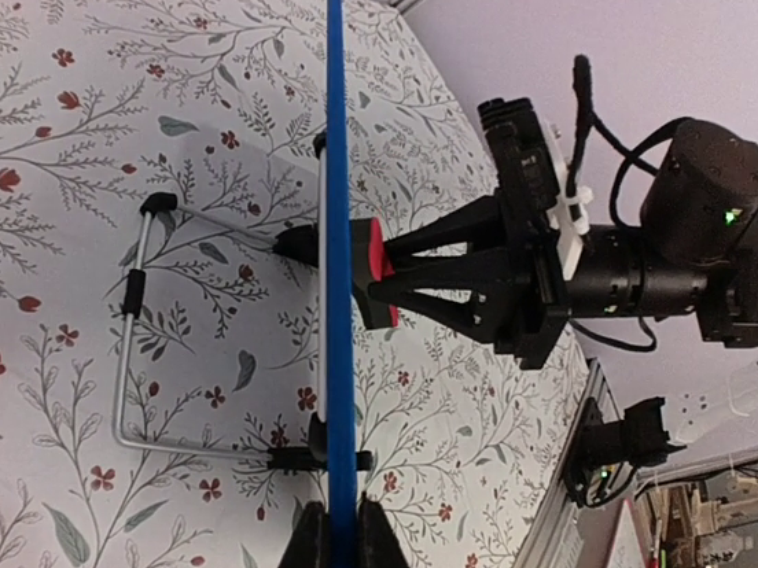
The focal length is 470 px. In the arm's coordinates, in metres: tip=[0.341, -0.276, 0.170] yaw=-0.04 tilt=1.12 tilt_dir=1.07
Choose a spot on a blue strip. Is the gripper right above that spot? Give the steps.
Blue strip: pixel (341, 380)
Going straight down, the gripper lands at: (122, 499)
Gap right in the picture ≈ -0.007 m (as if seen from straight overhead; perspective puts the point's pixel right of the landing spot)
Gap up in the picture ≈ 0.030 m
Picture right, in the arm's axes = (cos(yaw), sin(yaw)) = (cos(-0.04), sin(-0.04)) = (0.999, -0.040)
Picture up, in the arm's axes = (-sin(yaw), cos(yaw)) = (0.040, 0.999)
Move = gap right × picture right + gap up × picture up = -0.007 × (0.999, -0.040) + 0.030 × (0.040, 0.999) = (-0.006, 0.030) m
New position = tip + move = (0.341, -0.276) + (-0.006, 0.030) = (0.335, -0.246) m
Length of the move = √((-0.006)² + 0.030²) = 0.031 m
Lined up (within 0.02 m)? 0.031 ≥ 0.02, so no
